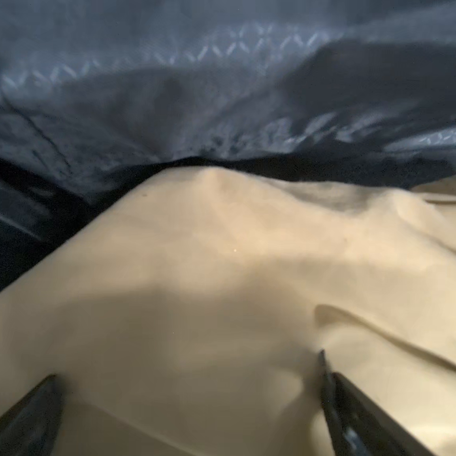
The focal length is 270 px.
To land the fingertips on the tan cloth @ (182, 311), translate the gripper 0 cm to the left, 2 cm up and 1 cm forward.
